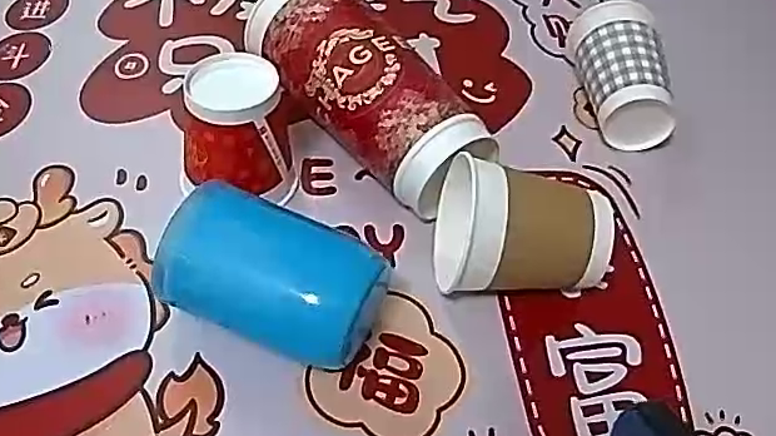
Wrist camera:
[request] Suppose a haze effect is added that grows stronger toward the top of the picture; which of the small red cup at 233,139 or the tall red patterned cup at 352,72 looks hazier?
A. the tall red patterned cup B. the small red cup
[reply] A.
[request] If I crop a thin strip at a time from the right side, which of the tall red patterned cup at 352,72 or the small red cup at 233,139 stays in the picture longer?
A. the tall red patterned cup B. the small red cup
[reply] B.
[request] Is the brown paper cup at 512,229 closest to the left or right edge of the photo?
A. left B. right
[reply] B.
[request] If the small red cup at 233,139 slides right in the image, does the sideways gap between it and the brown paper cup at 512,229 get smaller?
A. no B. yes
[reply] B.
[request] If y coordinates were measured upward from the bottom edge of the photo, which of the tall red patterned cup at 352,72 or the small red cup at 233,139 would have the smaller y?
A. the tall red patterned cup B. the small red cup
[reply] B.
